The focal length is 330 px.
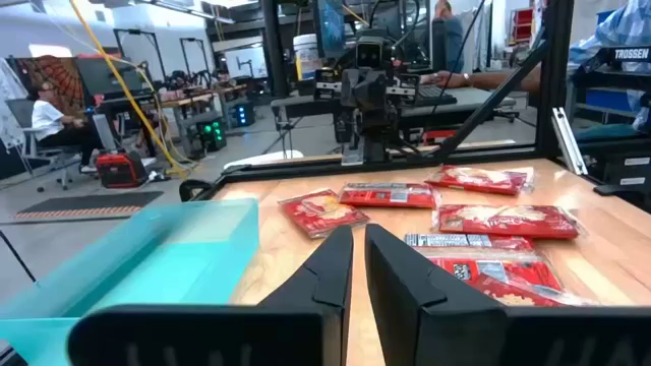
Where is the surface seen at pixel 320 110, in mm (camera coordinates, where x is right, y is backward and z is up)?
(-24, -1088, 251)

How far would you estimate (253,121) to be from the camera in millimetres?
6243

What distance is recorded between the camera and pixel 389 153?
769 mm

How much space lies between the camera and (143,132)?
437.7cm

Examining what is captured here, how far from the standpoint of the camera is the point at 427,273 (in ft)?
0.230

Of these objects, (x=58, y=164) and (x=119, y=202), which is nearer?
(x=119, y=202)

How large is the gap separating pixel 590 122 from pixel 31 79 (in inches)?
254.90

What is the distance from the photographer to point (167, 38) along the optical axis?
16.627ft

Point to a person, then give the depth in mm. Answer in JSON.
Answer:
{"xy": [46, 112], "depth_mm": 3789}

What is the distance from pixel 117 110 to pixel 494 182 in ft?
15.033

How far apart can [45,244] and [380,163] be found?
3.010m

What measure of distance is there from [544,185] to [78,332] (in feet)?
2.171

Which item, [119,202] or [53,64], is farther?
[53,64]

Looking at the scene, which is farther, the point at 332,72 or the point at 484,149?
the point at 484,149

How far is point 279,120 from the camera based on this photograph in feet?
3.911

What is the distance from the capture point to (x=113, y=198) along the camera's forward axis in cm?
338.0

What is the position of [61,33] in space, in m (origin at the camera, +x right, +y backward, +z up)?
(-3.667, -4.487, 2.113)

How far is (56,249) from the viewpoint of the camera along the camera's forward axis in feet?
8.085
